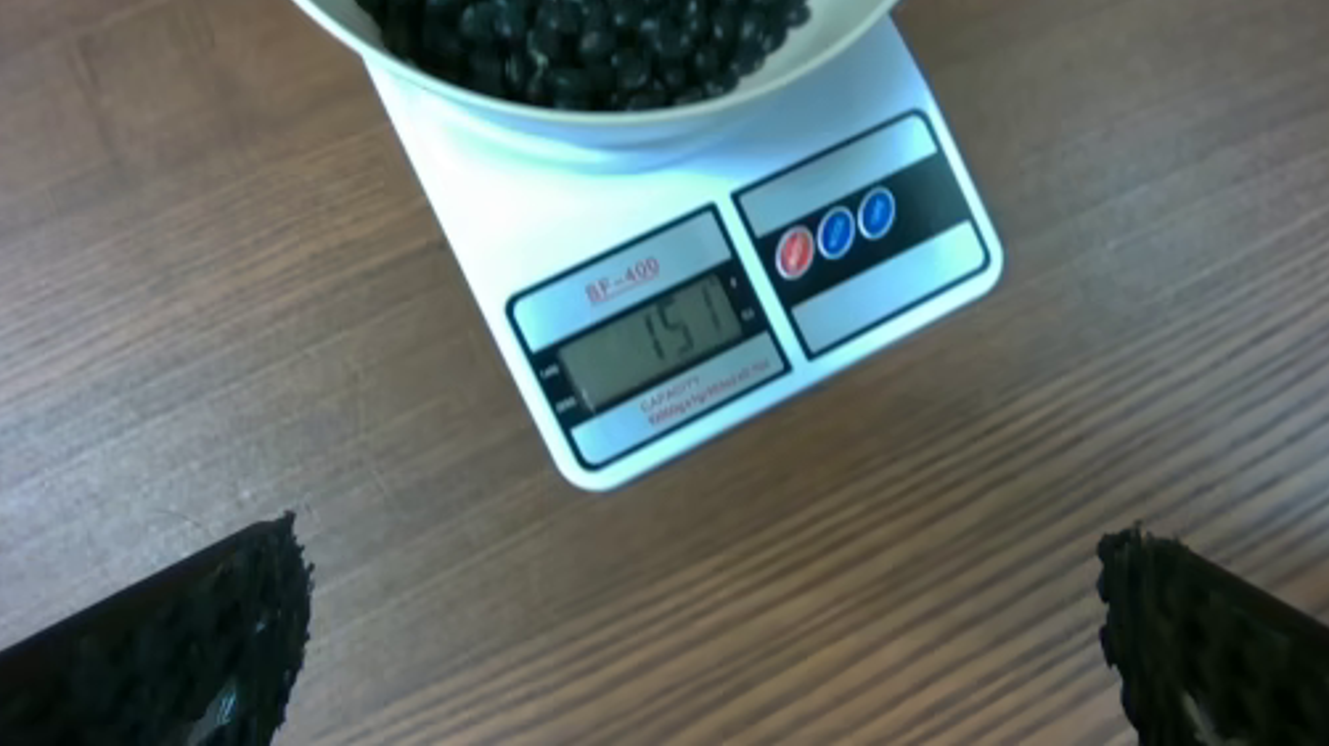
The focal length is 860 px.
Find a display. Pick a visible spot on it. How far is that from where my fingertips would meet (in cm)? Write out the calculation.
Where the fingertips would meet: at (717, 575), depth ≈ 9.5 cm
Display: at (684, 324), depth ≈ 25.5 cm
Ahead = object depth − fingertip depth = 25.5 − 9.5 = 16.0 cm
Right of the fingertips ≈ -1.1 cm
Down from the fingertips ≈ -1.8 cm
Total distance = √(ahead² + right² + down²) = √(16.0² + (-1.1)² + (-1.8)²) = 16.1 cm
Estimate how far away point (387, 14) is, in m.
0.22
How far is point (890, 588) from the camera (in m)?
0.27
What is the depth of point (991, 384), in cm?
28.5
